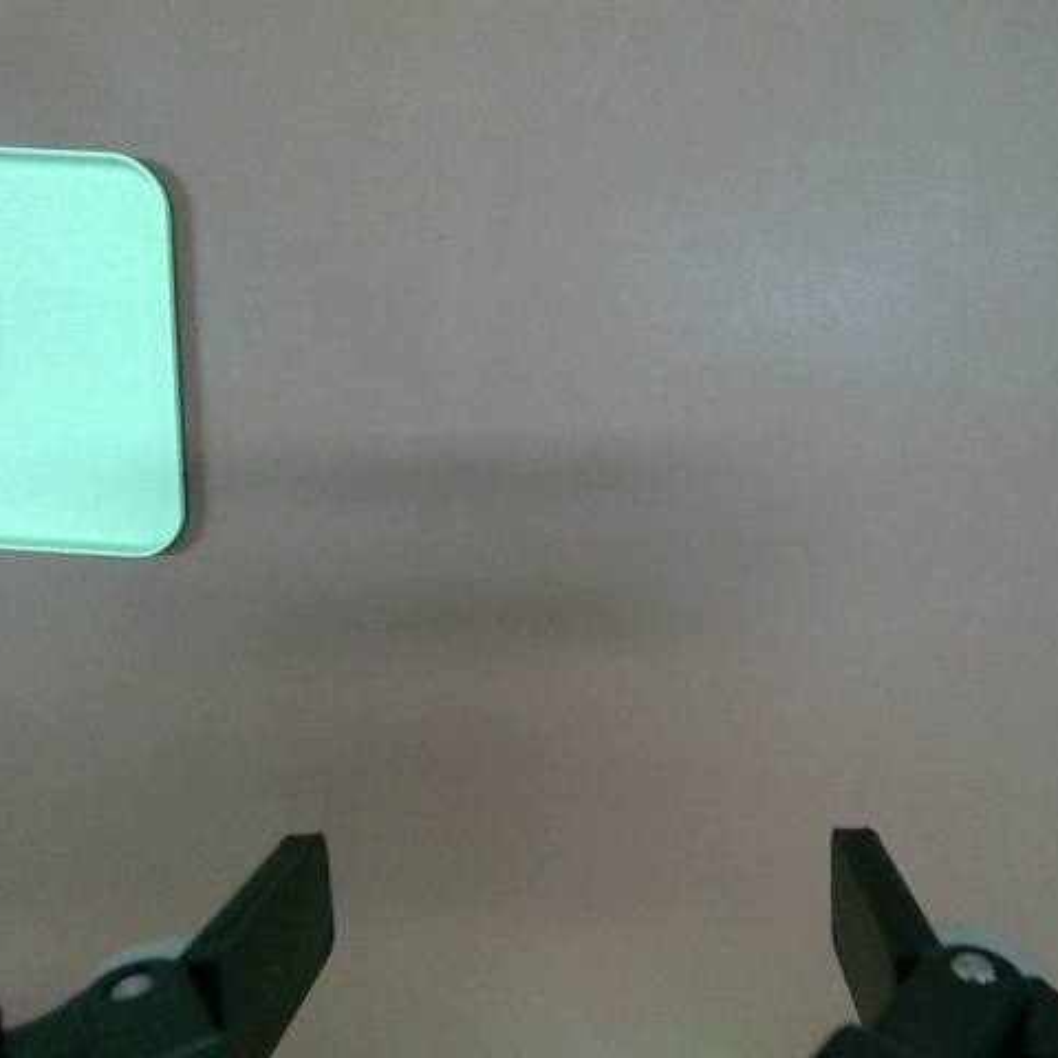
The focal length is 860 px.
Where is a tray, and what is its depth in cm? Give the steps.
Position in the image: (51, 314)
Edges: (56, 150), (56, 549)
Apparent size = 549 - 150 = 399 px
Real size ≈ 26.7 cm
Depth = focal length · real size / apparent size = 860 · 26.7 / 399 = 57.5 cm
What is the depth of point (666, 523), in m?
0.576
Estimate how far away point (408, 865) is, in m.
0.635
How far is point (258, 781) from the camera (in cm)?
62.8
